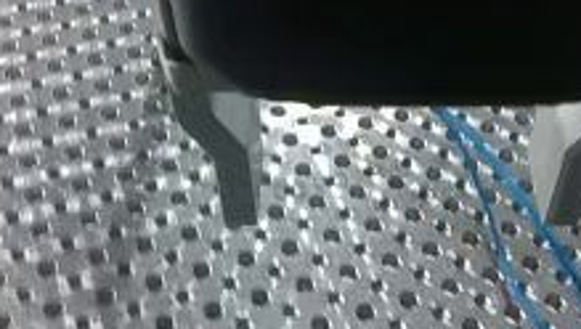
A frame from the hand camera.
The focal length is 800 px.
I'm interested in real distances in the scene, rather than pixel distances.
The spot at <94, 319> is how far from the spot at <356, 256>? 113 mm.
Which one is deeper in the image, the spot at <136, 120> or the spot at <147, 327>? The spot at <136, 120>.
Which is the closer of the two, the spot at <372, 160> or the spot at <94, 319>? The spot at <94, 319>.
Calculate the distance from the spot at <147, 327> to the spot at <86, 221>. 64 mm.
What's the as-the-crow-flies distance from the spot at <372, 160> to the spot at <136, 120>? 118 mm.
